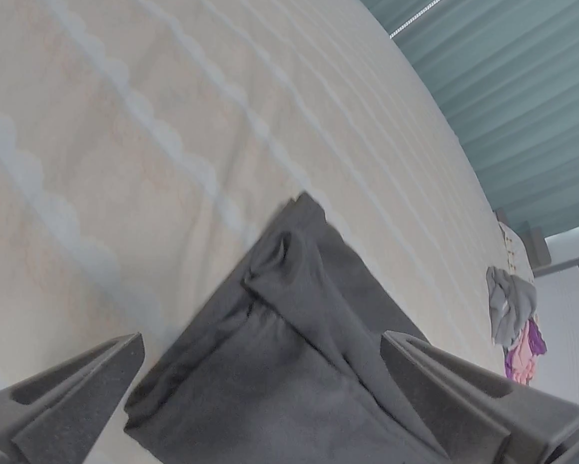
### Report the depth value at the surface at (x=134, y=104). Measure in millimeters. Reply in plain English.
The surface at (x=134, y=104) has a depth from the camera of 130 millimeters.

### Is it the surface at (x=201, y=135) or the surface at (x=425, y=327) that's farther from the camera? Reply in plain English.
Out of the surface at (x=201, y=135) and the surface at (x=425, y=327), the one further from the camera is the surface at (x=425, y=327).

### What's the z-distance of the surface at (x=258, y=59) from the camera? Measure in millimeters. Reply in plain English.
The range from the camera to the surface at (x=258, y=59) is 226 millimeters.

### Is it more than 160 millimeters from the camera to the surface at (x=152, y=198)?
no

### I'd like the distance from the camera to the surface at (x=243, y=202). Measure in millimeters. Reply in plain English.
The surface at (x=243, y=202) appears at a camera distance of 168 millimeters.

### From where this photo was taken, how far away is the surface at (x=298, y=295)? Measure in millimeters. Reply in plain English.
The surface at (x=298, y=295) appears at a camera distance of 164 millimeters.

